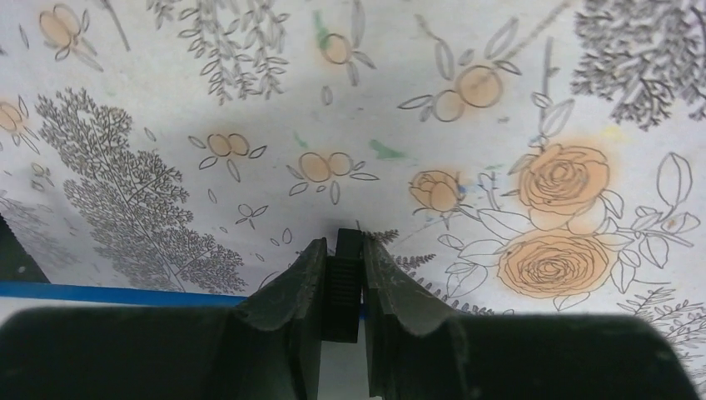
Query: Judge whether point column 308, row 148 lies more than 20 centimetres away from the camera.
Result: No.
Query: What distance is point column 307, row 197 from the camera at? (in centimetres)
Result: Approx. 14.0 centimetres.
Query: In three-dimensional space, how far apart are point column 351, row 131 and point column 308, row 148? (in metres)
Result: Approx. 0.018 metres.
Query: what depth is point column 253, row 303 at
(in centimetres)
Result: Approx. 7.8 centimetres.
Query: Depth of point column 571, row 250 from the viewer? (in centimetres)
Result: Approx. 13.1 centimetres.
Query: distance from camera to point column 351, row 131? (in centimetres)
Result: Approx. 11.8 centimetres.
